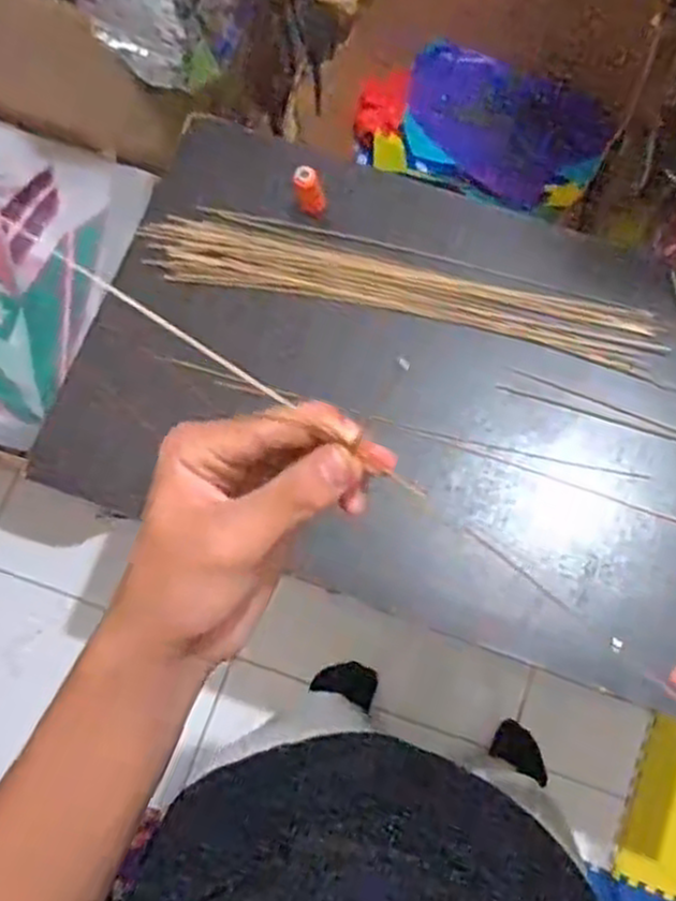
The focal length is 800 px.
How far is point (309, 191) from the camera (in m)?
0.736
